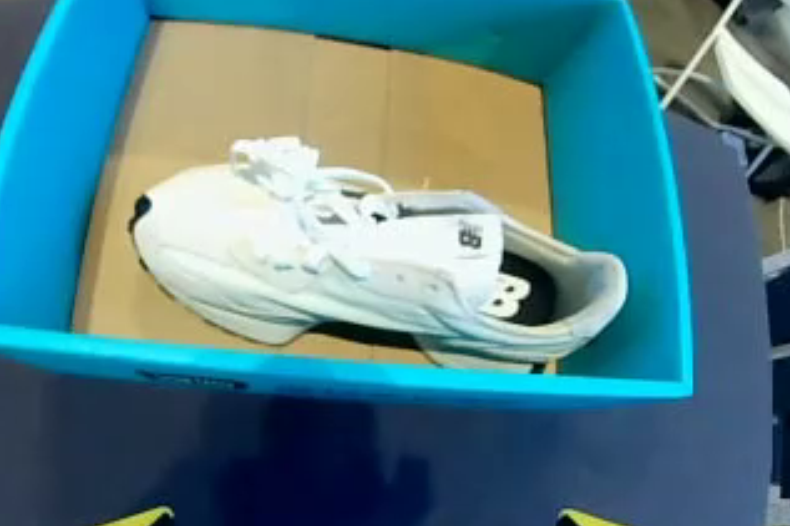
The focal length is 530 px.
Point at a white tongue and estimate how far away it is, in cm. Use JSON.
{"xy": [464, 245], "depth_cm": 25.8}
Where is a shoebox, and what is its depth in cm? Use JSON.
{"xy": [437, 58], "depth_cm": 41.2}
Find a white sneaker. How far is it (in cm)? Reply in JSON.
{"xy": [275, 245], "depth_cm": 27.1}
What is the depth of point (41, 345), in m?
0.18
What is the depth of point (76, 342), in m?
0.19
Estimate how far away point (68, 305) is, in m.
0.31
